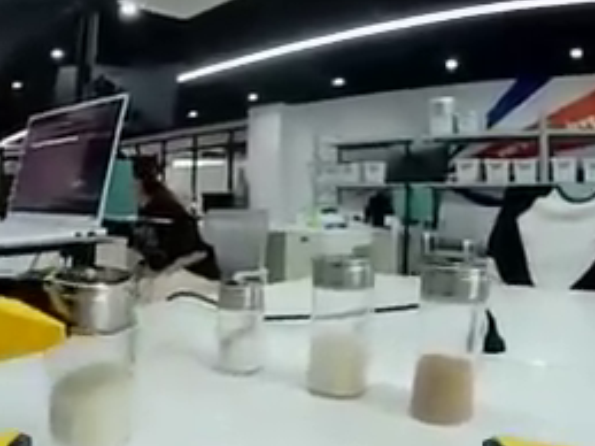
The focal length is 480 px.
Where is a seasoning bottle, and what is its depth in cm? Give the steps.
Location: (341, 277)
Edge pixels: (310, 324), (367, 327)
Apparent size = √((367 − 310)² + (327 − 324)²) = 57 px
Physical size ≈ 4.9 cm
Depth = focal length × physical size / apparent size = 480 × 4.9 / 57 = 41.3 cm
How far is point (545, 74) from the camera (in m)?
4.57
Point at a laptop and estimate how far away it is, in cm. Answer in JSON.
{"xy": [70, 145], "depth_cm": 87.5}
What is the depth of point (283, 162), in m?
6.12
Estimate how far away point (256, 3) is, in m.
4.26
